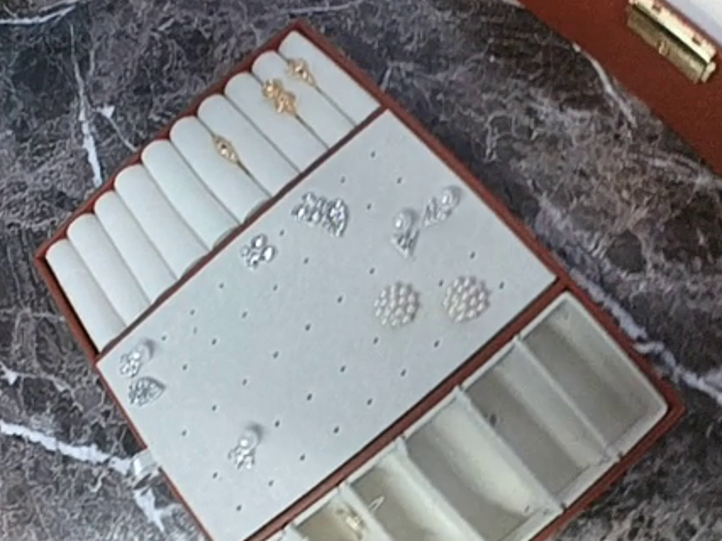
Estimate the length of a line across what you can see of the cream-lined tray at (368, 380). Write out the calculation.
Physical size ≈ 15.1 cm
Edge pixels: (178, 493), (500, 205)
Apparent size = sqrt((500 - 178)^2 + (493 - 205)^2) = 432 px
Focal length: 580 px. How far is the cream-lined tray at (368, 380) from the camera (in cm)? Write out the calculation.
Depth = focal length * physical size / apparent size = 580 * 15.1 / 432 = 20.3 cm
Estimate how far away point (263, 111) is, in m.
0.223
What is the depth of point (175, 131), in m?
0.229
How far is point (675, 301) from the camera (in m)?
0.190
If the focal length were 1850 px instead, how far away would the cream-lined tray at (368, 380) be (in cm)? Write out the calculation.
Depth = focal length * physical size / apparent size = 1850 * 15.1 / 432 = 64.7 cm
